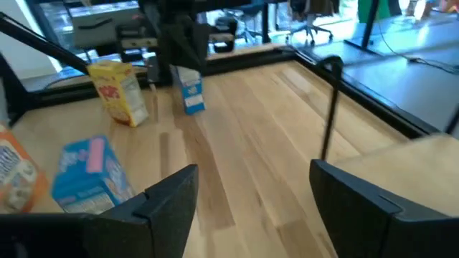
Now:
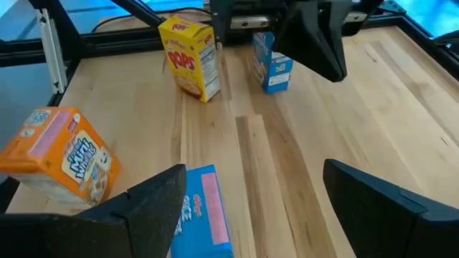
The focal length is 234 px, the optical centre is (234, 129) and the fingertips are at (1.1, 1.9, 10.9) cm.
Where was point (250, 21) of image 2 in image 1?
[138, 42]
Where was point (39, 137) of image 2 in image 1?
out of view
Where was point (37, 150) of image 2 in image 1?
out of view
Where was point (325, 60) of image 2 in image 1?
[190, 57]
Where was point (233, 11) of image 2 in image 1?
[122, 36]
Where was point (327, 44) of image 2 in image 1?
[190, 48]
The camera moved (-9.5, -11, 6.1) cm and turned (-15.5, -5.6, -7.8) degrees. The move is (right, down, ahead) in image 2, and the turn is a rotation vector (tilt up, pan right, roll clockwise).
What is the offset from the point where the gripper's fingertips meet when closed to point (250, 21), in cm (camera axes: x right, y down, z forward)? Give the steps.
Same point in image 1: (138, 42)
Lens distortion: small
With the camera's turn undone = (138, 42) rotated by (15.5, 5.6, 7.8) degrees = (169, -48)
Parallax in x = 169 − 250 = -81 px
Pixels from centre = 169 − 234 = -65 px
Depth = (focal length × move right − pixels from centre × move ahead) / parallax = (234 × (-9.5) − (-65) × 6.1) / (-81) = (-2223 − (-396.5)) / (-81) = -1826.5 / (-81) = 22.5 cm
Right of the camera = (x − centre x) × depth / focal length = (250 − 234) × 22.5 / 234 = 1.5 cm
Down from the camera = (y − centre y) × depth / focal length = (21 − 129) × 22.5 / 234 = -10.4 cm
From the fingertips = (right, down, depth) − fingertips = (1.5, -10.4, 22.5) − (1.1, 1.9, 10.9) = (0.4, -12.3, 11.6) cm
If I closed now, would that point be between the fingertips? no
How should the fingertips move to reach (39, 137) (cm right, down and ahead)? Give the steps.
Same point in image 1: out of view, so can't triangulate
Estimated depth ≈ 21.8 cm
Right of the camera ≈ -18.5 cm
Down from the camera ≈ 0.7 cm
From the fingertips = (right, down, depth) − fingertips = (-18.5, 0.7, 21.8) − (1.1, 1.9, 10.9) = (-19.6, -1.2, 10.9) cm
If I closed now, would that point be between the fingertips? no
